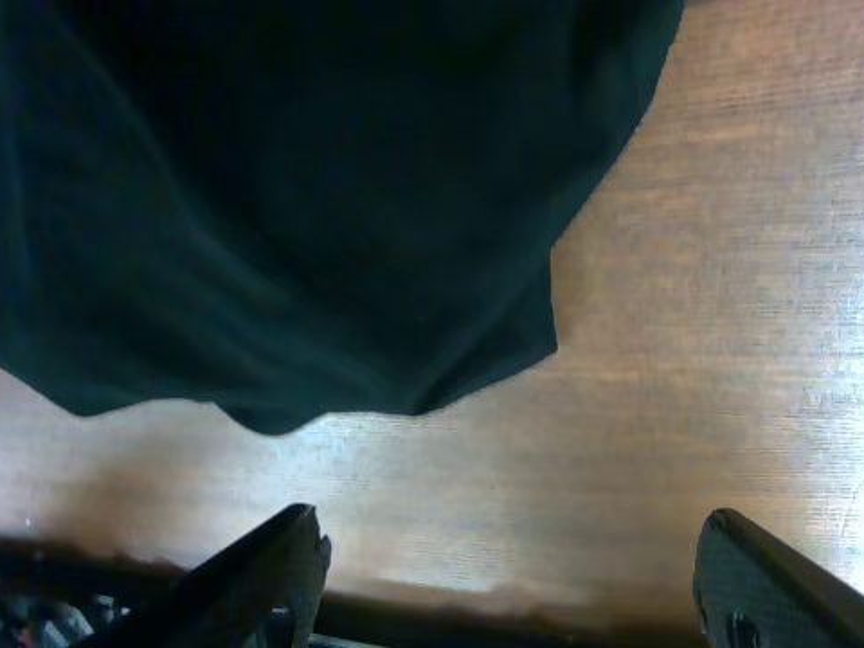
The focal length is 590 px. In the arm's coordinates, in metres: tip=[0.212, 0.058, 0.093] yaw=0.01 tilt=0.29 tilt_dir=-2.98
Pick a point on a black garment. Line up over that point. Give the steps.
Black garment: at (269, 186)
Where the gripper would land: (606, 288)
Offset right in the image ≈ -0.106 m
Offset up in the image ≈ 0.029 m
Image right, in the arm's axes = (cos(yaw), sin(yaw)) = (cos(0.01), sin(0.01)) = (1.000, 0.010)
Image up, in the arm's axes = (-sin(yaw), cos(yaw)) = (-0.010, 1.000)
Move = offset right × image right + offset up × image up = -0.106 × (1.000, 0.010) + 0.029 × (-0.010, 1.000) = (-0.106, 0.028) m
Target = tip + move = (0.212, 0.058) + (-0.106, 0.028) = (0.106, 0.086) m
Distance to move = √((-0.106)² + 0.028²) = 0.110 m
Lined up already (within 0.02 m)? 0.110 ≥ 0.02, so no
